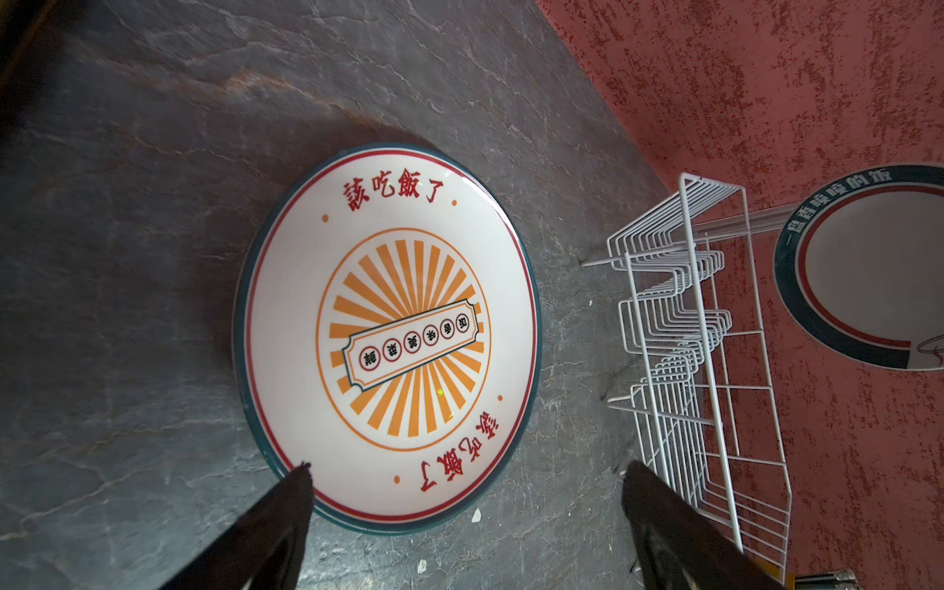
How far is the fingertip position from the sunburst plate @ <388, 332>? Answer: I estimate 0.116 m.
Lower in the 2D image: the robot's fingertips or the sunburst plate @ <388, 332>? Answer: In the 2D image, the robot's fingertips appear lower than the sunburst plate @ <388, 332>.
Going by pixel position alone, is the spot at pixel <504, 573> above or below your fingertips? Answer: The spot at pixel <504, 573> appears below the fingertips in the photo.
